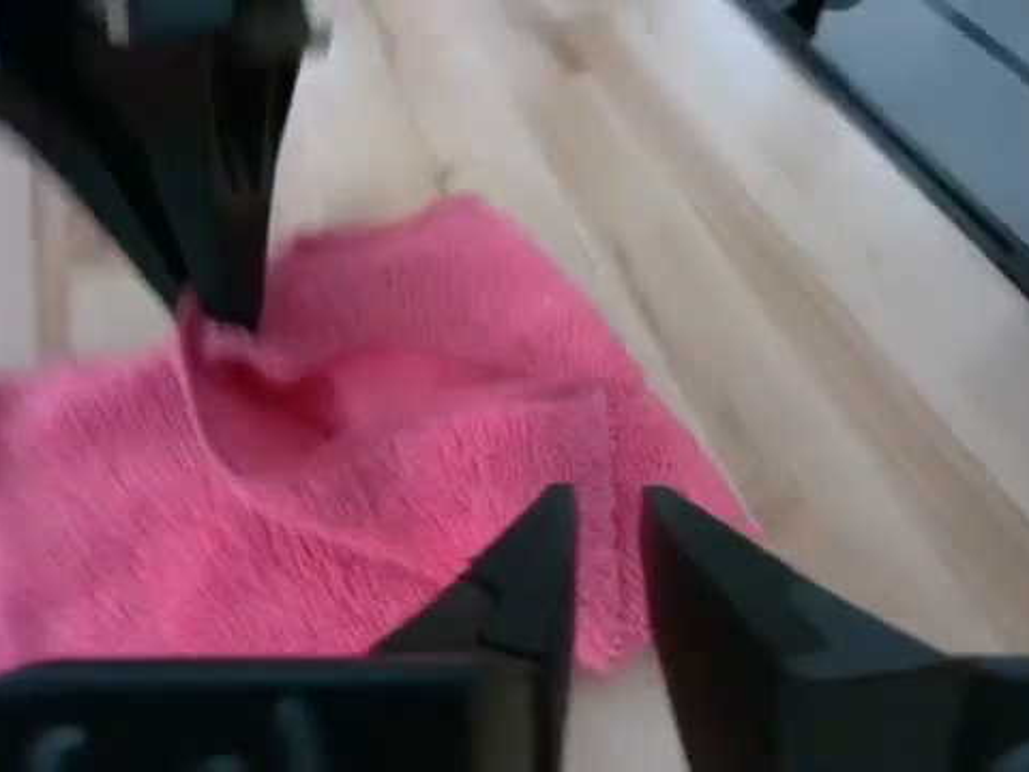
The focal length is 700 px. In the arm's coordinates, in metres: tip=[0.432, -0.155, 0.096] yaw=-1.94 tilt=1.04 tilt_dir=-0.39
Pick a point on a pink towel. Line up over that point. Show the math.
Pink towel: pixel (247, 440)
Going straight down, the gripper lands at: (576, 678)
Error right in the picture ~ -0.083 m
Error up in the picture ~ 0.044 m
Picture right, in the arm's axes = (cos(yaw), sin(yaw)) = (cos(-1.94), sin(-1.94)) = (-0.361, -0.933)
Picture up, in the arm's axes = (-sin(yaw), cos(yaw)) = (0.933, -0.361)
Move = error right * picture right + error up * picture up = -0.083 * (-0.361, -0.933) + 0.044 * (0.933, -0.361) = (0.071, 0.062) m
Target = tip + move = (0.432, -0.155) + (0.071, 0.062) = (0.503, -0.093) m
Distance to move = sqrt(0.071**2 + 0.062**2) = 0.094 m
Lined up before the move (within 0.02 m)? 0.094 >= 0.02, so no
